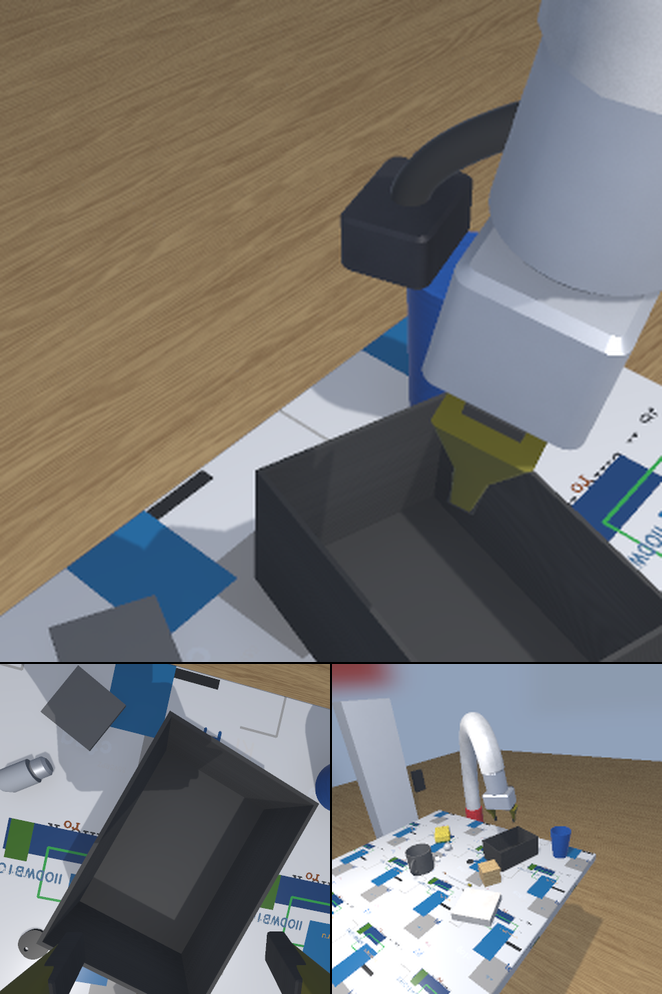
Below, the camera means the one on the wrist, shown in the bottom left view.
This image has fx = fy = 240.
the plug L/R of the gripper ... left
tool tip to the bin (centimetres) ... 15
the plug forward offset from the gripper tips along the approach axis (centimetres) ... 13
